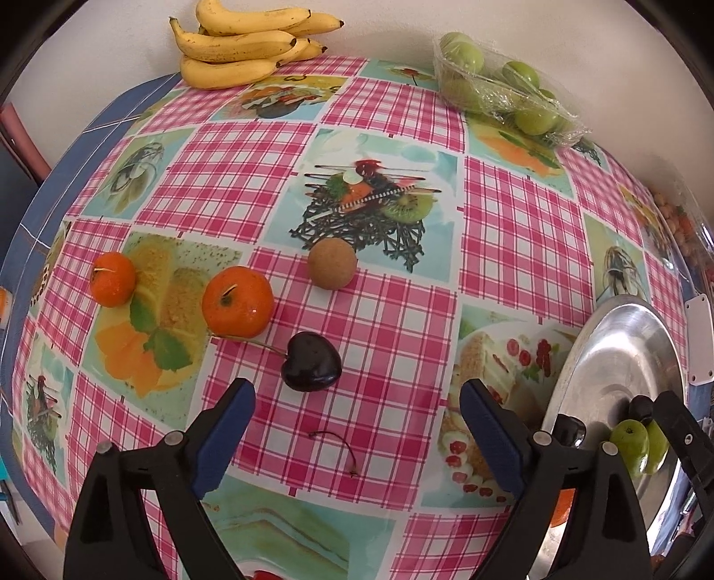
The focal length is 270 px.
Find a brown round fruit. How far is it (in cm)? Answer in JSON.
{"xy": [333, 263], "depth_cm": 13.3}
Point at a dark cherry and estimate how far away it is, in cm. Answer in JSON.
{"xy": [311, 362], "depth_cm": 11.8}
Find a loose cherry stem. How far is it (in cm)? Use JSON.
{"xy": [344, 441], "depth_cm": 12.5}
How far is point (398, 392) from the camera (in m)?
0.133
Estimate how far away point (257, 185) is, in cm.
17.2
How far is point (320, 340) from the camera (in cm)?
12.3
